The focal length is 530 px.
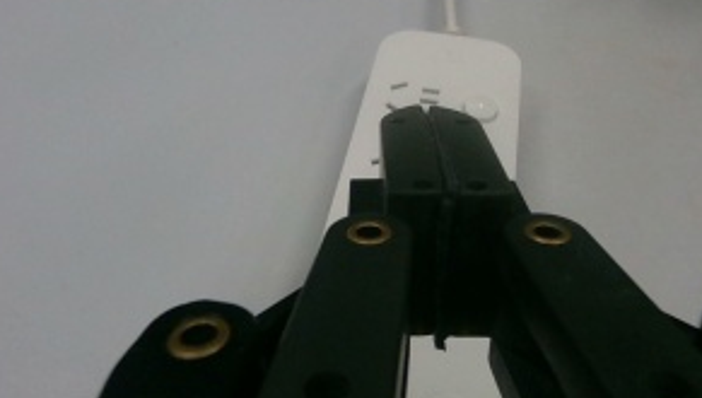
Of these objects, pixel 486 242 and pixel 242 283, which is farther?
pixel 242 283

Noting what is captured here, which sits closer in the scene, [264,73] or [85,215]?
[85,215]

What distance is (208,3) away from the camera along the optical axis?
12.78 inches

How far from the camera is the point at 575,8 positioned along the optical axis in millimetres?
306

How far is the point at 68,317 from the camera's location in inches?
8.45

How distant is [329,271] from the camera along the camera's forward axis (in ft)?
0.224

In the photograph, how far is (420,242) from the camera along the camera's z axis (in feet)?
0.274

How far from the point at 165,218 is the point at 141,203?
15mm

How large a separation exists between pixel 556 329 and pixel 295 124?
219mm

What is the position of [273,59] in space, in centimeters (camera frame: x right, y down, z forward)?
(-4.3, -7.8, 29.3)

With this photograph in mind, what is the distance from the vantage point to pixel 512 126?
218 millimetres

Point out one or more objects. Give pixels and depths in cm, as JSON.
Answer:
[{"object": "power strip", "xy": [445, 80], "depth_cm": 23.4}]

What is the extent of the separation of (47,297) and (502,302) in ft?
0.666

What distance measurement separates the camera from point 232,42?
0.303 m

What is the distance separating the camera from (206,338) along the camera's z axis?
0.063 m

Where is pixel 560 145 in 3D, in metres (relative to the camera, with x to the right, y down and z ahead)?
(0.103, -0.026, 0.248)

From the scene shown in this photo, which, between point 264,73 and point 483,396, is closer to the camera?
point 483,396
